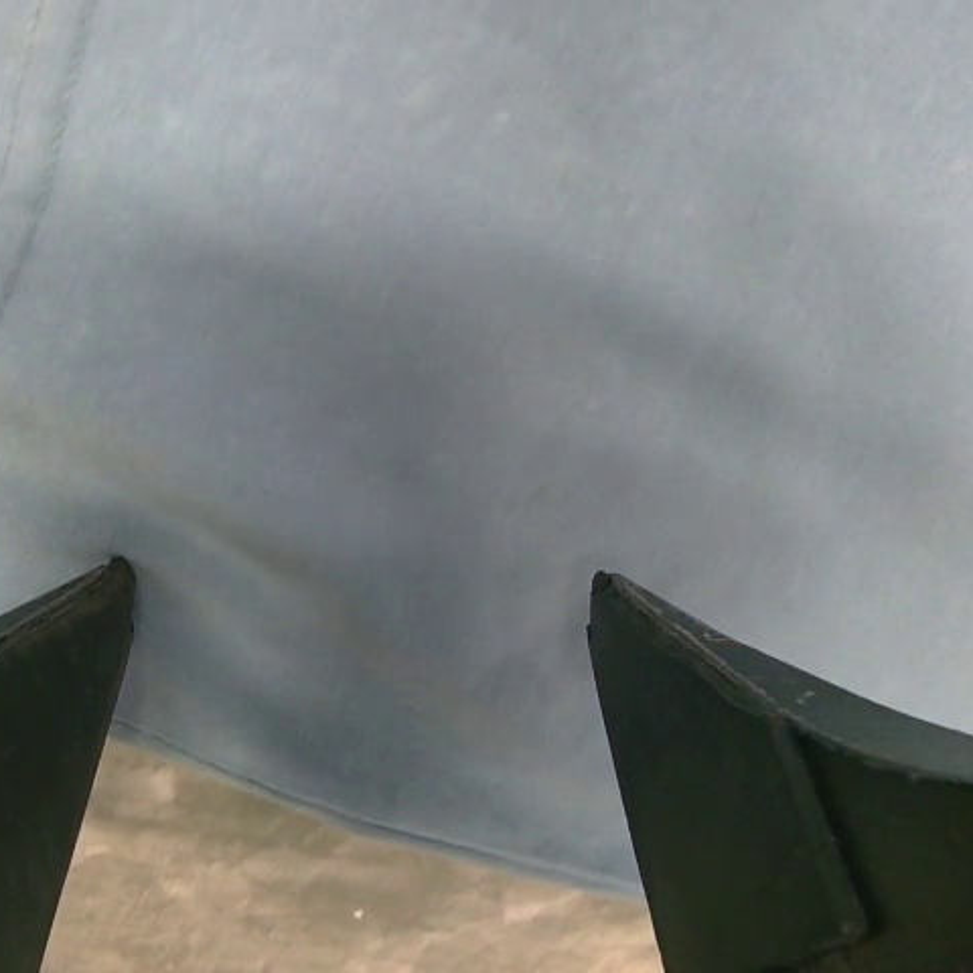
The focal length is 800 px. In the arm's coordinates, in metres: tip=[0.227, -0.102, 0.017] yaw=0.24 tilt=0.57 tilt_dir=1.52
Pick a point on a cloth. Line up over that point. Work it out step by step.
Cloth: pixel (455, 305)
Where the gripper would land: (352, 564)
Offset right in the image ≈ 0.019 m
Offset up in the image ≈ 0.051 m
Image right, in the arm's axes = (cos(yaw), sin(yaw)) = (cos(0.24), sin(0.24)) = (0.971, 0.238)
Image up, in the arm's axes = (-sin(yaw), cos(yaw)) = (-0.238, 0.971)
Move = offset right × image right + offset up × image up = 0.019 × (0.971, 0.238) + 0.051 × (-0.238, 0.971) = (0.006, 0.054) m
Target = tip + move = (0.227, -0.102) + (0.006, 0.054) = (0.233, -0.048) m
Distance to move = √(0.006² + 0.054²) = 0.054 m
Lined up before moving (within 0.02 m)? 0.054 ≥ 0.02, so no
